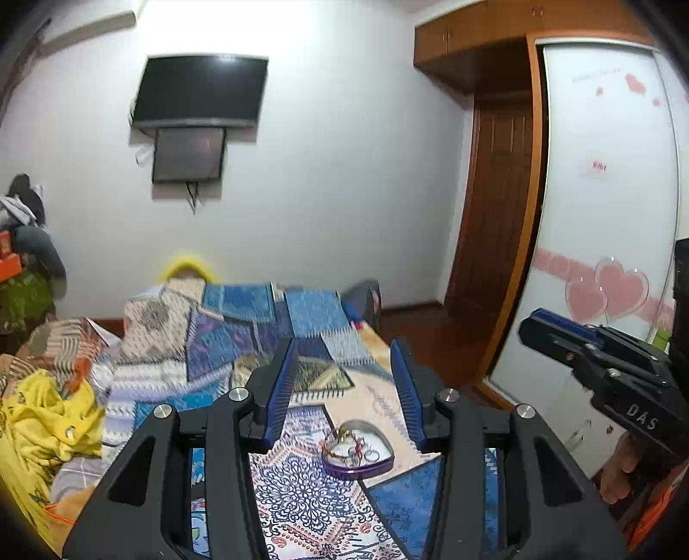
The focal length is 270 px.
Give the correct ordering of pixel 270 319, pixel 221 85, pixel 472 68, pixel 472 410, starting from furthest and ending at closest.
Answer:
pixel 472 68, pixel 221 85, pixel 270 319, pixel 472 410

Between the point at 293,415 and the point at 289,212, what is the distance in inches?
51.40

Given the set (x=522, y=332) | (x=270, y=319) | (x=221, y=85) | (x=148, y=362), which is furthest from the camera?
(x=221, y=85)

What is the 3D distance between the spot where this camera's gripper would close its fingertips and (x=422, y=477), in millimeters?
308

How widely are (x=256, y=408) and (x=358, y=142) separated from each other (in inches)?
68.91

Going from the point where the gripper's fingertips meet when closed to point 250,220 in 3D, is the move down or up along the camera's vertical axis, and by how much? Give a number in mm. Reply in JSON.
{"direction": "up", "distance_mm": 367}

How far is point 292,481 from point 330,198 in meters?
1.544

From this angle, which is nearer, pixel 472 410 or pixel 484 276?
pixel 472 410

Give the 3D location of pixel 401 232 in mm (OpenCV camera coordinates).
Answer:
(423, -345, 1956)

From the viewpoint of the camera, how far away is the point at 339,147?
1522 millimetres

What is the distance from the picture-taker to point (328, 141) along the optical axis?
57.97 inches

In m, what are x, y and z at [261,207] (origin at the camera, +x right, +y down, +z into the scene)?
(-0.481, -0.407, 1.439)

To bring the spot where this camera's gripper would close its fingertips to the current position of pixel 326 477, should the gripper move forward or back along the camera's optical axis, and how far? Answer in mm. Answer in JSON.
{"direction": "forward", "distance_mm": 166}

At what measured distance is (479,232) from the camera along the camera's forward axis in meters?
1.941

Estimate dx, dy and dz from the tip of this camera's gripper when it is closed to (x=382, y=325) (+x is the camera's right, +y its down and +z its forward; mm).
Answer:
(287, 335, 1887)

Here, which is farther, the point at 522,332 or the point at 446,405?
the point at 522,332

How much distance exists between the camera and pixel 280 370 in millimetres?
97

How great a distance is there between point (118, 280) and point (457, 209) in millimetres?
2596

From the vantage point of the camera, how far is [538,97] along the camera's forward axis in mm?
786

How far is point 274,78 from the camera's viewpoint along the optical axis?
3.880ft

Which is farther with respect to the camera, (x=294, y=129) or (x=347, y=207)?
(x=347, y=207)

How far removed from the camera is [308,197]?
5.082ft

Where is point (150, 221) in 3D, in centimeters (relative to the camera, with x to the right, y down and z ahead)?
(-107.4, -31.2, 115.4)

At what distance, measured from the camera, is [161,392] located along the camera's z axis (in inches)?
17.62

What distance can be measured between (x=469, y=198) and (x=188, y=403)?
229.6 cm

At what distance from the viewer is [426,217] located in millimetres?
2030

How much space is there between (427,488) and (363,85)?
1.951 metres
